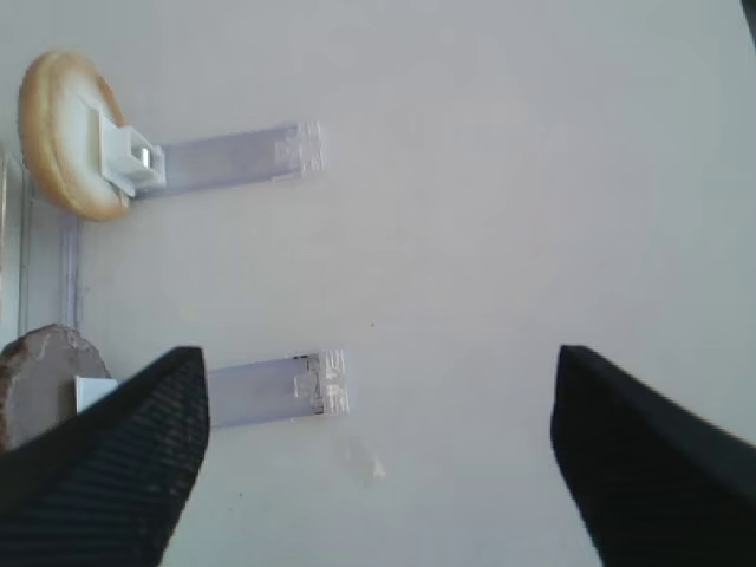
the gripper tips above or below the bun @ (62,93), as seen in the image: below
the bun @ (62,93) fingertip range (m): 0.261
